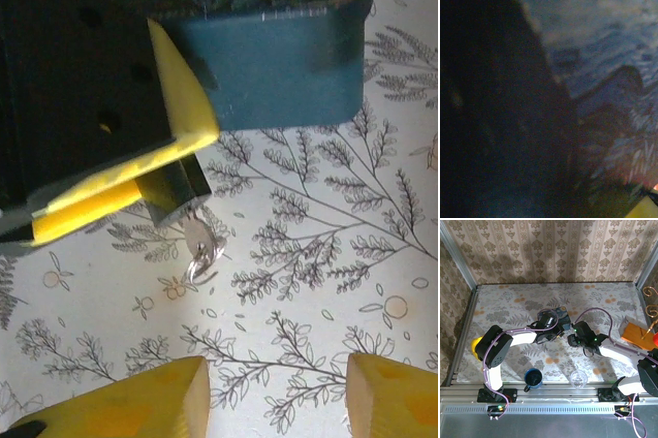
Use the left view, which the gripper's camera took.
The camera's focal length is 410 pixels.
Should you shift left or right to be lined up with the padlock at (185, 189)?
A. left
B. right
A
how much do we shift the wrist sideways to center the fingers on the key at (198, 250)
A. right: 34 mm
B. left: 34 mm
B
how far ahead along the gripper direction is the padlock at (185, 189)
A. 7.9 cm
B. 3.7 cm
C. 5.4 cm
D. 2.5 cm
C
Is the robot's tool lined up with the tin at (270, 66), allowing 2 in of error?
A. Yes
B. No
B
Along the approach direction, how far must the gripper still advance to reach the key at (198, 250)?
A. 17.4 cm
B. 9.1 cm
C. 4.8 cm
B
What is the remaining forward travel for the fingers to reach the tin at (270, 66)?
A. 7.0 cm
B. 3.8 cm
A
